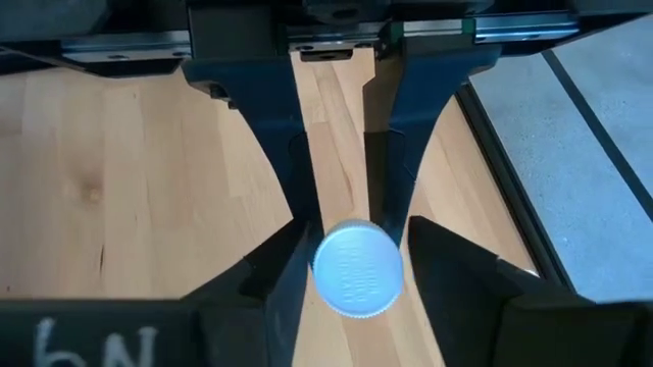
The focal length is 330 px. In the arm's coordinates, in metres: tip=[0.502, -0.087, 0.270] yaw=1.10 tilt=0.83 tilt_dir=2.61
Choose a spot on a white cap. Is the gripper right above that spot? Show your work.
White cap: at (355, 270)
Where the gripper would land: (357, 237)
Gap right in the picture ≈ -0.003 m
Gap up in the picture ≈ -0.014 m
Picture right, in the arm's axes = (cos(yaw), sin(yaw)) = (cos(1.10), sin(1.10)) = (0.454, 0.891)
Picture up, in the arm's axes = (-sin(yaw), cos(yaw)) = (-0.891, 0.454)
Move = gap right × picture right + gap up × picture up = -0.003 × (0.454, 0.891) + (-0.014) × (-0.891, 0.454) = (0.011, -0.009) m
New position = tip + move = (0.502, -0.087) + (0.011, -0.009) = (0.513, -0.096) m
Length of the move = √(0.011² + (-0.009)²) = 0.014 m
Lined up (within 0.02 m)? 0.014 < 0.02, so yes
